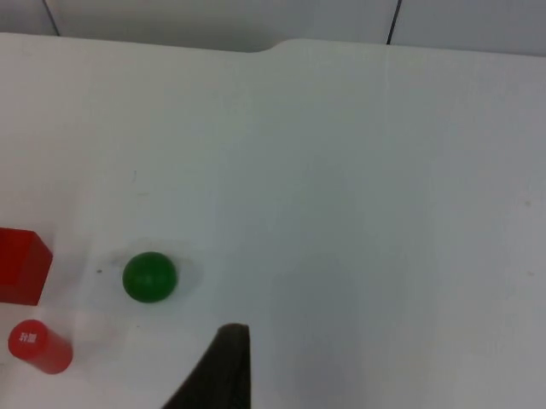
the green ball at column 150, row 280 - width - 4 cm.
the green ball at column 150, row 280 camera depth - 43 cm.
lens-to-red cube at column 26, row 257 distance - 42 cm.
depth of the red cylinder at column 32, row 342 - 38 cm.
